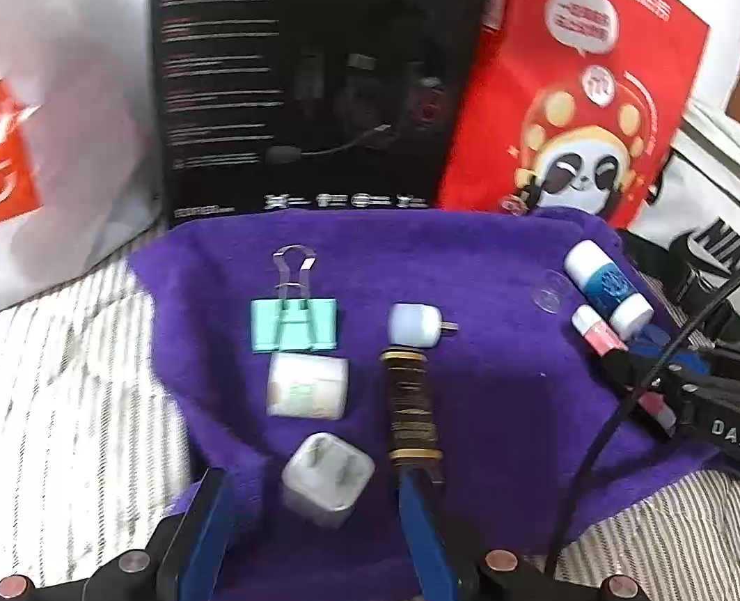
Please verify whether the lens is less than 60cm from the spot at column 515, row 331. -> yes
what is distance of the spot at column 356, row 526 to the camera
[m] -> 0.159m
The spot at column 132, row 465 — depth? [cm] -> 16.2cm
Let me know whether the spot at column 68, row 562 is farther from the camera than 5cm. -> yes
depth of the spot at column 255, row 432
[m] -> 0.179m
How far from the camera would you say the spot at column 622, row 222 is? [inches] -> 15.3in
